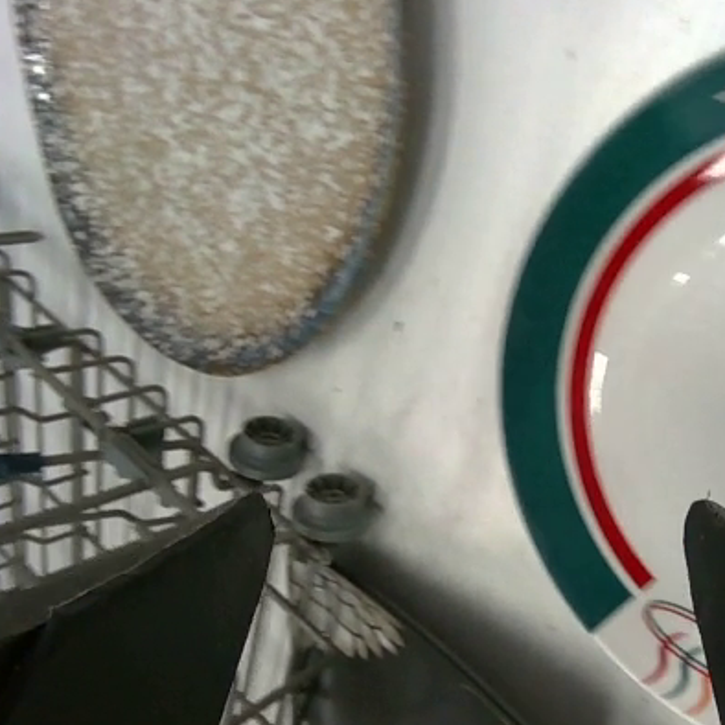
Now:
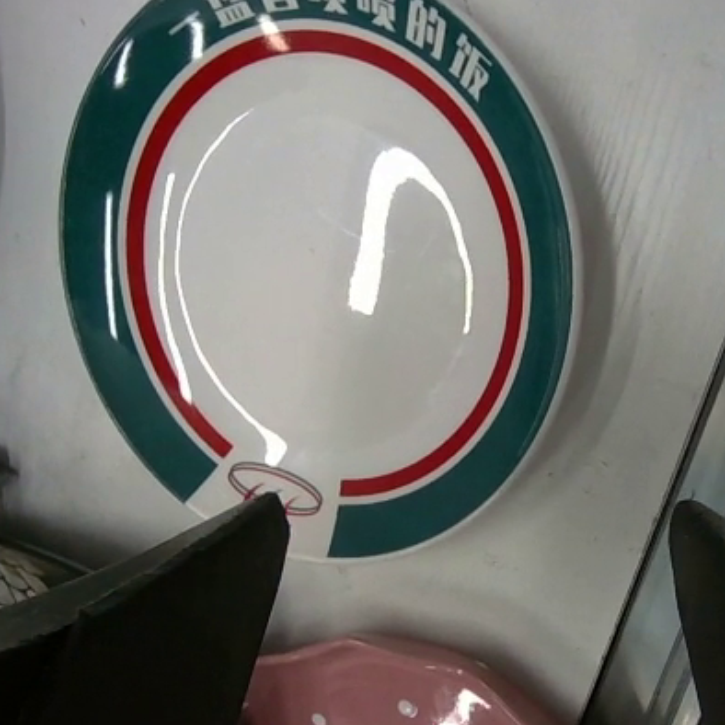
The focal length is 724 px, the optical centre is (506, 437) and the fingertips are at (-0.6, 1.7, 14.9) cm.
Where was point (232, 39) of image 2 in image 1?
out of view
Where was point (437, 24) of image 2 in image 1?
out of view
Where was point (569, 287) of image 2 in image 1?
out of view
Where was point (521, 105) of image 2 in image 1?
out of view
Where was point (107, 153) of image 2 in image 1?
[585, 225]
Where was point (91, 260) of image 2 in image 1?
[537, 337]
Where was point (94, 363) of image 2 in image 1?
[513, 448]
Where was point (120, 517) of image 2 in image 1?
[482, 590]
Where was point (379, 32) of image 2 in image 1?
out of view
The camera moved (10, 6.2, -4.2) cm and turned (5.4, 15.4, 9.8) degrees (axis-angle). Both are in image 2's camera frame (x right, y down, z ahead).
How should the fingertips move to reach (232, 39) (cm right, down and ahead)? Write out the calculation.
In image 1: out of view, so can't triangulate
Depth by eye ≈ 23.4 cm
Right of the camera ≈ -9.0 cm
Down from the camera ≈ -13.1 cm
Offset = (right, down, depth) − fingertips = (-9.0, -13.1, 23.4) − (-0.6, 1.7, 14.9) = (-8.4, -14.8, 8.5) cm
Would closing now pinch that exact spot? no
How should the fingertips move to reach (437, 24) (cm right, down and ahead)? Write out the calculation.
In image 1: out of view, so can't triangulate
Depth by eye ≈ 20.6 cm
Right of the camera ≈ -2.0 cm
Down from the camera ≈ -11.9 cm
Offset = (right, down, depth) − fingertips = (-2.0, -11.9, 20.6) − (-0.6, 1.7, 14.9) = (-1.4, -13.6, 5.7) cm
Would closing now pinch that exact spot? no
